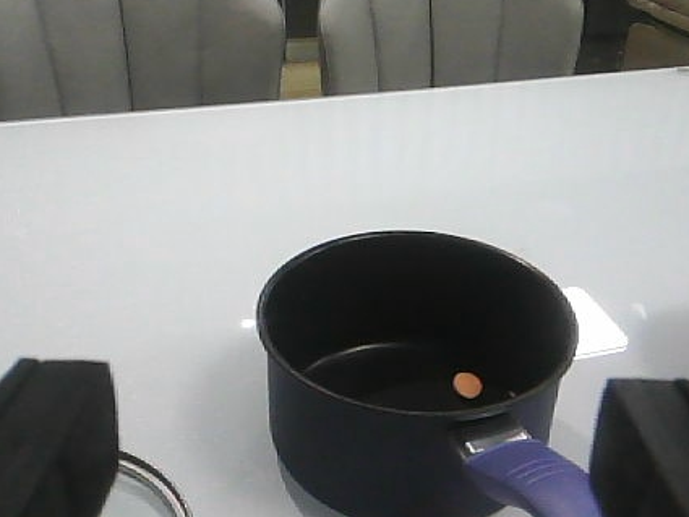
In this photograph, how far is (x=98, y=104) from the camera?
1.323m

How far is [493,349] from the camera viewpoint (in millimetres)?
493

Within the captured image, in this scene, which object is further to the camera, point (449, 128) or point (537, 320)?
point (449, 128)

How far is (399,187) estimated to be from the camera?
747 millimetres

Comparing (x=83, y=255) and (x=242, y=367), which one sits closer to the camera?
(x=242, y=367)

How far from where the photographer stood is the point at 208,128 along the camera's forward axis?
33.84 inches

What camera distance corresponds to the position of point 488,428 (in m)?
0.359

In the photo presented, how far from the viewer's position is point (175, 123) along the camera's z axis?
2.844 ft

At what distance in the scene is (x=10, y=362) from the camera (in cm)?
52.2

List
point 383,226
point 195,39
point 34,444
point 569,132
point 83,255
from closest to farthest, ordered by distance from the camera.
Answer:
point 34,444 → point 83,255 → point 383,226 → point 569,132 → point 195,39

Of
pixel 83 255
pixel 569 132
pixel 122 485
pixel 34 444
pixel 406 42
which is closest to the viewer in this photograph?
pixel 34 444

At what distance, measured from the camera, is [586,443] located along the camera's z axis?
459mm

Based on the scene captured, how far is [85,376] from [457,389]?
41.4 cm

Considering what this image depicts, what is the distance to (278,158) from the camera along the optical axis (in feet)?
2.619

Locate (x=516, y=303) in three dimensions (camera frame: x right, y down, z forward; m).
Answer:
(0.101, 0.027, 0.467)

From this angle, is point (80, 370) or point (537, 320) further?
point (537, 320)

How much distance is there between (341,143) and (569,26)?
71.2 centimetres

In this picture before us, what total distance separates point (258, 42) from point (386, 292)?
2.835 feet

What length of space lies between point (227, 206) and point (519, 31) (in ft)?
2.881

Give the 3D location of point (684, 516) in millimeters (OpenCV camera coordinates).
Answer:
(34, 26, 80)

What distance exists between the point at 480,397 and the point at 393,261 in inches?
3.92

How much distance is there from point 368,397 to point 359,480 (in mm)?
104

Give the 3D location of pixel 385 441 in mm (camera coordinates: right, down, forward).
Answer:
(19, 84, 368)
